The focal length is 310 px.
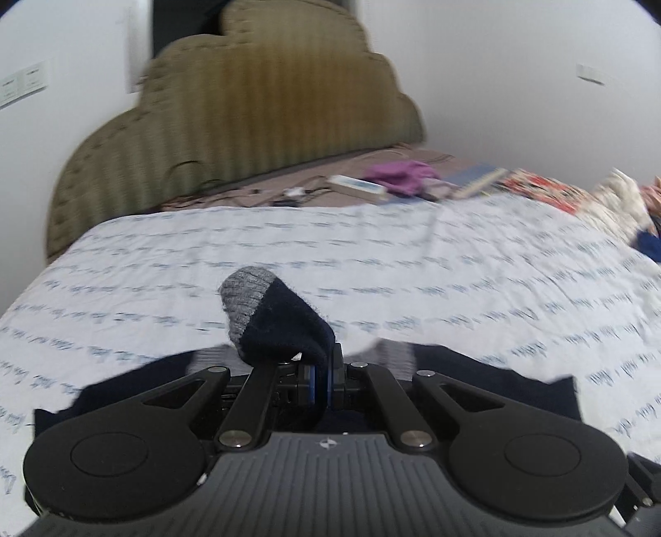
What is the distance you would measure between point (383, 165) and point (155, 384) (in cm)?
92.5

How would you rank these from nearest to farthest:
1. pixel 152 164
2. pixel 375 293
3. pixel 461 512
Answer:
pixel 461 512
pixel 375 293
pixel 152 164

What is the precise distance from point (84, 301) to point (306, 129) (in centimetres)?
105.7

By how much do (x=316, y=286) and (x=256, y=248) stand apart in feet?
0.47

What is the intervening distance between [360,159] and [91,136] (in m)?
1.11

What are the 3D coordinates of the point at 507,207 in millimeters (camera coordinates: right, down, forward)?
(419, -158, 610)

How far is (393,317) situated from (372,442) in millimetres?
283

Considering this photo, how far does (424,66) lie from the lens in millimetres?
1655

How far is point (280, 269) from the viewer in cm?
42.5

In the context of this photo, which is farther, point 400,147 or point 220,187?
point 400,147

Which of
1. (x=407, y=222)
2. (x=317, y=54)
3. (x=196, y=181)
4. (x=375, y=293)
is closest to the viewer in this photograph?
(x=375, y=293)

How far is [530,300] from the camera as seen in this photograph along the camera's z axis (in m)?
0.34

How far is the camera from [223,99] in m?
0.85

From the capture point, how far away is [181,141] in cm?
80.7

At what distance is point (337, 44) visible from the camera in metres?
1.08

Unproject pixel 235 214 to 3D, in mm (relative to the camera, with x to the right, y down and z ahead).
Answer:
(-182, -125, 591)

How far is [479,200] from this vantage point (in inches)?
26.30

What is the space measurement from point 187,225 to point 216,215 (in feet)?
0.21

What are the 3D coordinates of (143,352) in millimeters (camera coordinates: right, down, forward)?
(-199, 83, 287)

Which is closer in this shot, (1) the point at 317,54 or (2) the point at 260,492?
(2) the point at 260,492

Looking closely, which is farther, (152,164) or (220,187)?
(220,187)

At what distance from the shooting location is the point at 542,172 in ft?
4.79

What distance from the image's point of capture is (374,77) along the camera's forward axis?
4.373 feet
